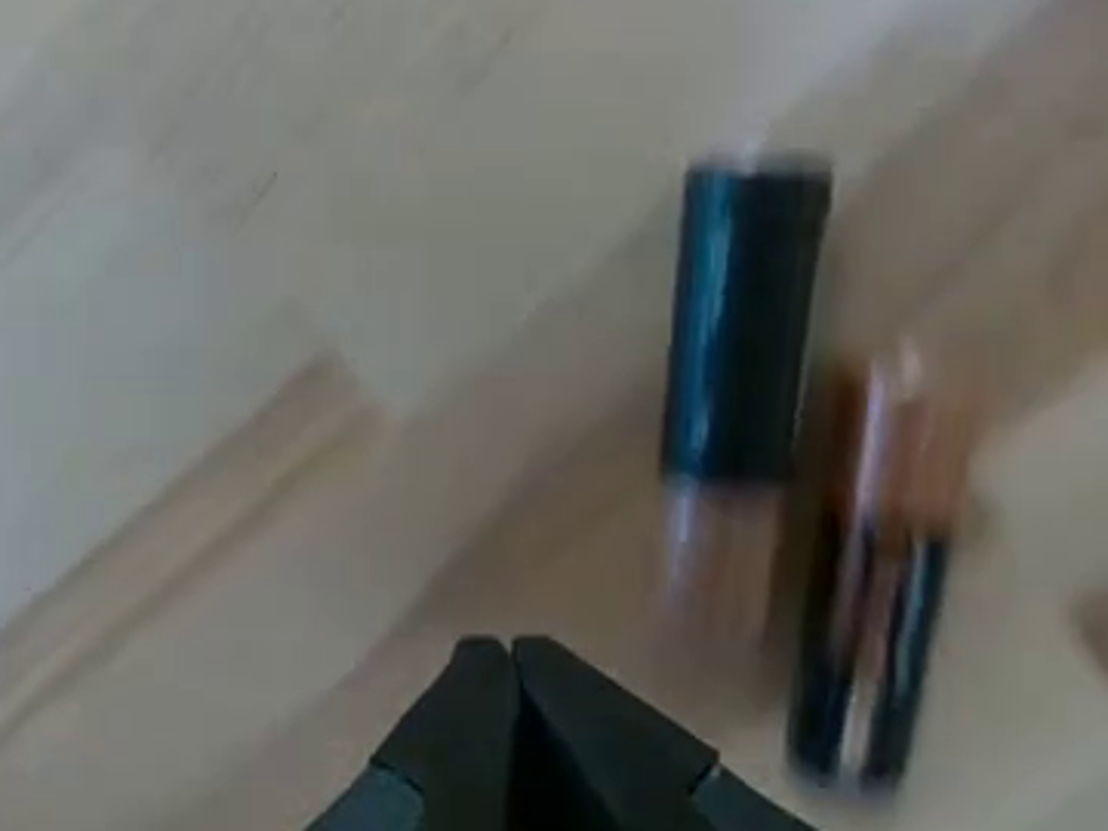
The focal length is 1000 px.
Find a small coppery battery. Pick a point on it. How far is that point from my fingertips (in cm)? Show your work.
Where the fingertips would meet: pixel (524, 687), depth ≈ 11.0 cm
Small coppery battery: pixel (906, 413), depth ≈ 11.2 cm
Forward = object depth - fingertip depth = 11.2 - 11.0 = 0.2 cm
Right of the fingertips ≈ 4.4 cm
Down from the fingertips ≈ -3.0 cm
Straight-line distance = √(forward² + right² + down²) = √(0.2² + 4.4² + (-3.0)²) = 5.3 cm
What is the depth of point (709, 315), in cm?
10.2
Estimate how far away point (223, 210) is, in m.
0.107
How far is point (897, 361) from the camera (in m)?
0.111
